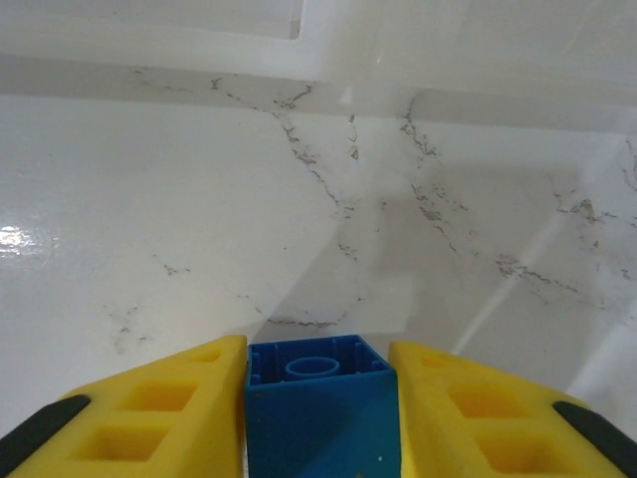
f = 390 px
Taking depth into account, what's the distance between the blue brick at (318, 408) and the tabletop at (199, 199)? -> 2.4 in
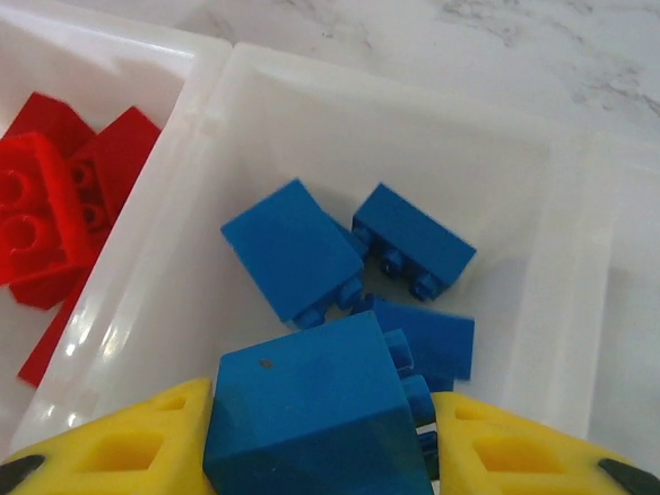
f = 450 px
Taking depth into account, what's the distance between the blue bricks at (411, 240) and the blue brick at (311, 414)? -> 4.3 in
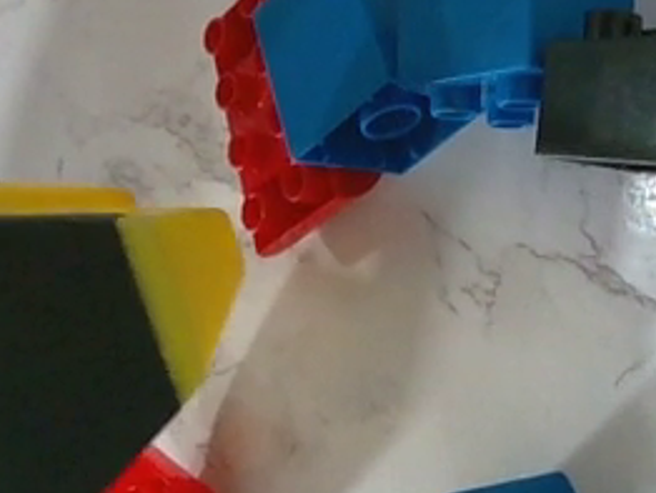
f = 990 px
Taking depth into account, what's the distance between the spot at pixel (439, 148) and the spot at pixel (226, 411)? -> 3.9 in
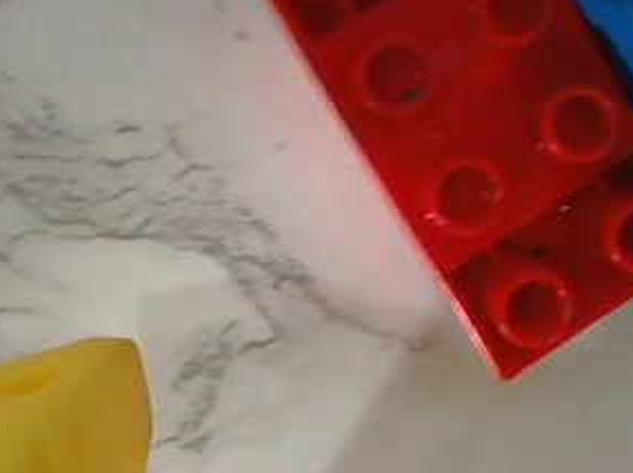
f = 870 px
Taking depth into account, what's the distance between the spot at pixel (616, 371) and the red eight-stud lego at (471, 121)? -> 2.0 in
